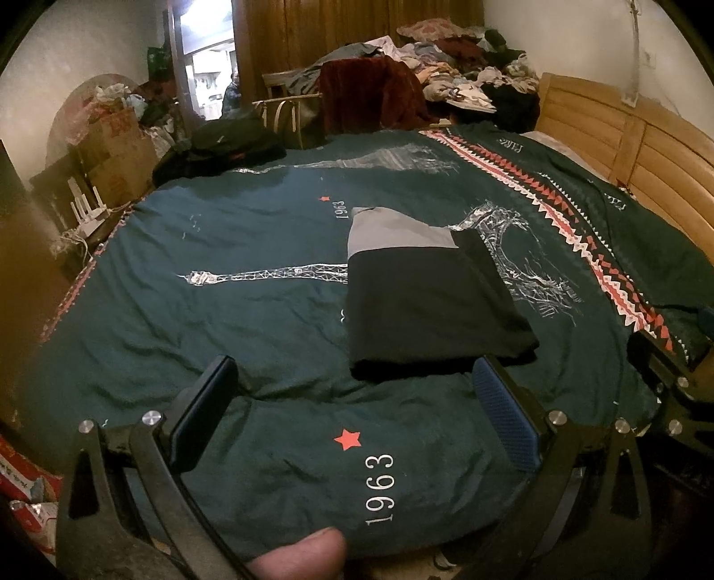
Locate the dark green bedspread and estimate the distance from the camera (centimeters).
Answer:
(223, 250), 52.4 centimeters

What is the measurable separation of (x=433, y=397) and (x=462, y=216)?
0.428 m

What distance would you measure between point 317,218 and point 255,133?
1.900ft

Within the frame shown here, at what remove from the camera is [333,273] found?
0.465m

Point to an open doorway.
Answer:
[210,58]

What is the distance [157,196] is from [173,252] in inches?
16.52

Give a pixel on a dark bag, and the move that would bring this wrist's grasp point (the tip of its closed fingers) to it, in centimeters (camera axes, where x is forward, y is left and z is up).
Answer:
[223,147], offset (70.3, 47.4, 54.1)

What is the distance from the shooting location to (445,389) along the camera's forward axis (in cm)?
30.6

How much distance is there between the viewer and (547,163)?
724mm

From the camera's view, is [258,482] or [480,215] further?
[480,215]

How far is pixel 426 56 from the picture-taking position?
1.164 metres

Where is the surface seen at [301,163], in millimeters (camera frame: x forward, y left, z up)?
(882, 181, 430)

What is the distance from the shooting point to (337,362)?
1.134 ft

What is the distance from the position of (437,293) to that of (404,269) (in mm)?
67

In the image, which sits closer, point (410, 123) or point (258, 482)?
point (258, 482)

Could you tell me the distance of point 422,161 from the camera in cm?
84.0

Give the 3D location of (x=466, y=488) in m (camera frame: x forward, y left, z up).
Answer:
(0.217, -0.122, -0.218)

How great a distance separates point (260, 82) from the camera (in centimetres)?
146.5

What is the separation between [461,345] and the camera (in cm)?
32.7

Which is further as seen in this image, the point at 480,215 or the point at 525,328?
the point at 480,215
